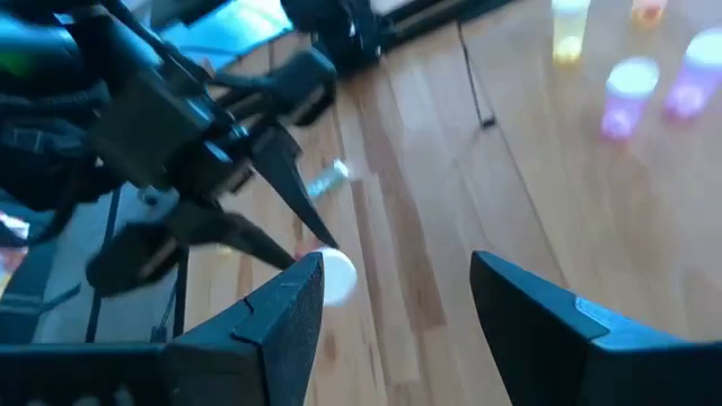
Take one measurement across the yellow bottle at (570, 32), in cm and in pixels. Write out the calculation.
Real span ≈ 2.4 cm
Edges: (554, 32), (584, 32)
Span in the image = 584 - 554 = 30 px
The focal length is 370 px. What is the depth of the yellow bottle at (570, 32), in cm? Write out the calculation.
Depth = focal length · real span / span in the image = 370 · 2.4 / 30 = 29.6 cm
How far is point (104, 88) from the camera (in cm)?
18.8
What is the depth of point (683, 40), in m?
0.289
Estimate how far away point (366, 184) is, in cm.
53.6
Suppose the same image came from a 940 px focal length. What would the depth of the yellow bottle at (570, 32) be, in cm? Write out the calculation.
Depth = focal length · real span / span in the image = 940 · 2.4 / 30 = 75.2 cm
